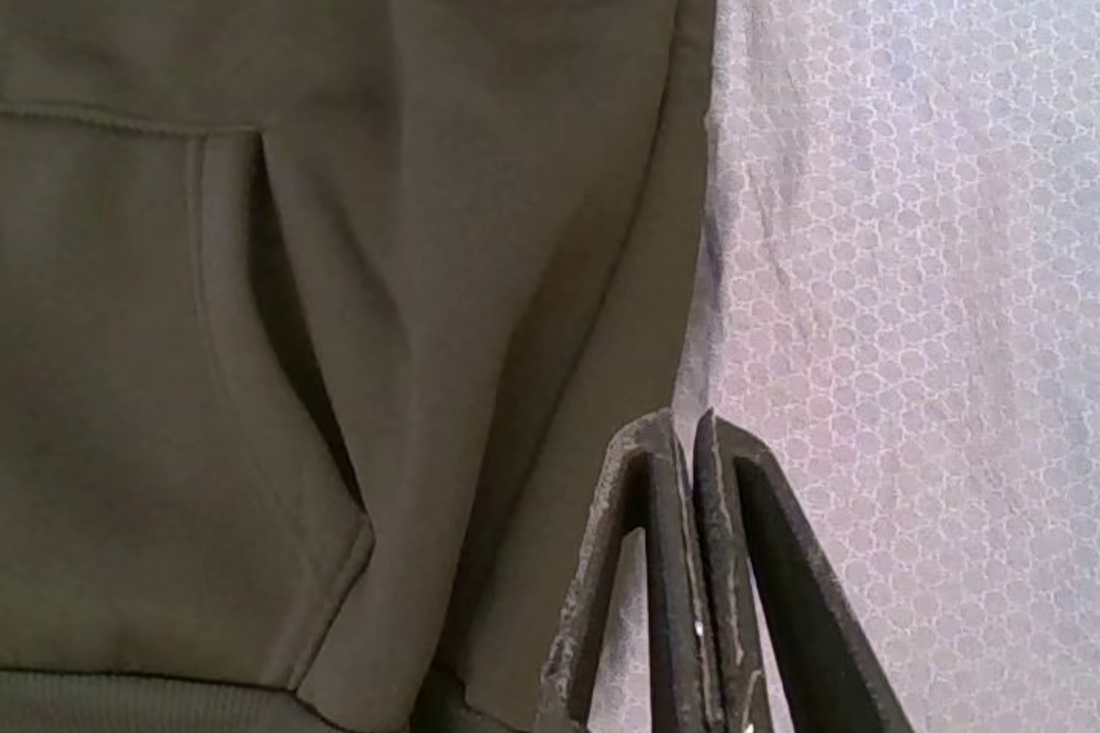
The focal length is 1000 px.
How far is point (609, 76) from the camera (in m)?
0.277
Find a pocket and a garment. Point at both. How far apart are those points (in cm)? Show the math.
Pocket: at (125, 527), depth ≈ 26.4 cm
Garment: at (153, 231), depth ≈ 27.7 cm
Difference across the image ≈ 8.2 cm
Depth difference = 27.7 − 26.4 = 1.3 cm
Total distance = √(difference across the image² + depth difference²) = √(8.2² + 1.3²) = 8.3 cm
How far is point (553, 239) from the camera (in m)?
0.260
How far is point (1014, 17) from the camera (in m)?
0.295
